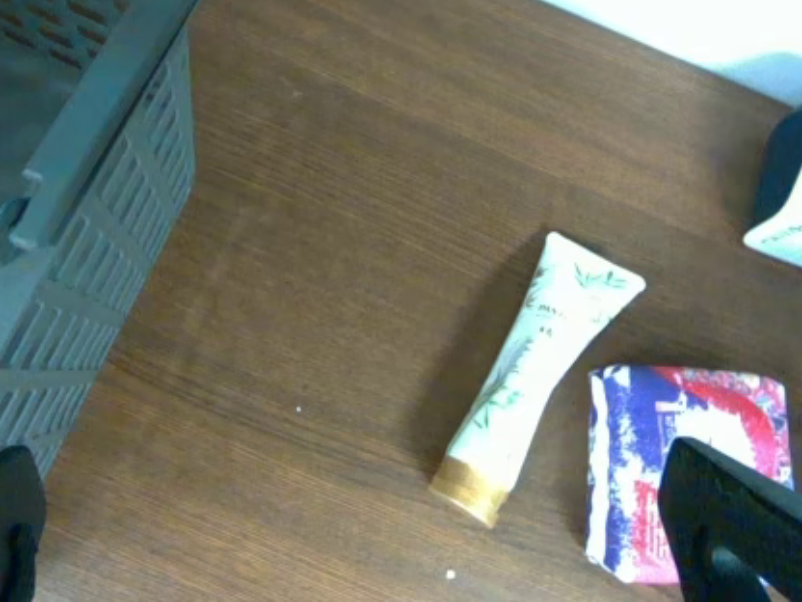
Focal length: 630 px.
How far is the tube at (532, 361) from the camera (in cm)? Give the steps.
Real span ~ 20.9 cm
Endpoints: (445, 499), (599, 256)
Apparent span = sqrt((599 - 445)**2 + (499 - 256)**2) = 288 px
Depth = focal length * real span / apparent span = 630 * 20.9 / 288 = 45.7 cm
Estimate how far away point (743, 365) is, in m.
0.483
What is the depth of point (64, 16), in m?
0.410
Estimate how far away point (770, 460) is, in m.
0.409
